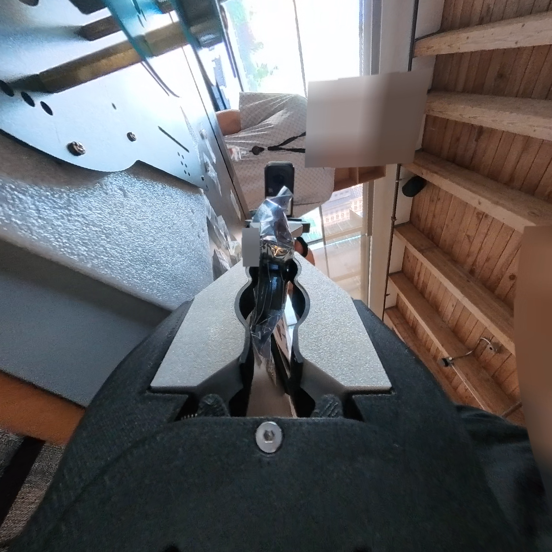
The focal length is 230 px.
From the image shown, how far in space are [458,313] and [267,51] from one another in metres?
4.423

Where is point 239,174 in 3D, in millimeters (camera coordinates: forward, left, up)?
(787, 124, 344)

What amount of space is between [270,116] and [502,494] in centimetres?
93.7

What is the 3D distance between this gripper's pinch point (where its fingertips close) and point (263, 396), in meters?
0.236

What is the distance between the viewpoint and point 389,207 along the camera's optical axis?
3.901 meters

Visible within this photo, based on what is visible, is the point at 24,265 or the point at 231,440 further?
the point at 24,265

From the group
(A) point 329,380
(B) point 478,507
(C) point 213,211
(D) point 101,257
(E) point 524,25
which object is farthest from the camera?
(E) point 524,25

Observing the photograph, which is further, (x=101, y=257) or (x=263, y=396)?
(x=263, y=396)

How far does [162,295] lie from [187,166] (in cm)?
15.6

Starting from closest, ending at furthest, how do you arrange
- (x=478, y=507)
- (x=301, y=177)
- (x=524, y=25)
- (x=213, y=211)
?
(x=478, y=507) → (x=213, y=211) → (x=301, y=177) → (x=524, y=25)

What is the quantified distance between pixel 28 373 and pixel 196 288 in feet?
0.384

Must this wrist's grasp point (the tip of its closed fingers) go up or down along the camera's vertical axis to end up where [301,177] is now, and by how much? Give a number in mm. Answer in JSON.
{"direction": "up", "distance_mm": 342}

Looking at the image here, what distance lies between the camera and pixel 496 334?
8.469ft

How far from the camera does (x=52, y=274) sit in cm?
8.0

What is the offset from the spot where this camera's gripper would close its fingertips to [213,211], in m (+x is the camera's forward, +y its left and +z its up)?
(0.155, 0.083, 0.071)

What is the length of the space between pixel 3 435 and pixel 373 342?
2.248ft

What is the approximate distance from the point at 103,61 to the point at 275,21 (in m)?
3.747

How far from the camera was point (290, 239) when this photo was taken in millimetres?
126

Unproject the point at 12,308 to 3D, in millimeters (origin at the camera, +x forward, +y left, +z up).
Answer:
(67, 76, -9)

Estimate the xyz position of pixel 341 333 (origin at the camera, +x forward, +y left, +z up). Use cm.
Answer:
(8.0, -2.3, -2.0)

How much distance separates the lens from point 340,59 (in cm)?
284.8

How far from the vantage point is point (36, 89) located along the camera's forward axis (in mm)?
83

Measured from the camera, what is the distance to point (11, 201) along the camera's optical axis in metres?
0.070

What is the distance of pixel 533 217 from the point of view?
1.939 meters

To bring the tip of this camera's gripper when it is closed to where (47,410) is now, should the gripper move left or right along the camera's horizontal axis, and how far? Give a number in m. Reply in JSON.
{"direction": "left", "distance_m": 0.070}

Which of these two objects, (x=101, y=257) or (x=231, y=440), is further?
(x=101, y=257)

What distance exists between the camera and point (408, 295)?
453.3 centimetres
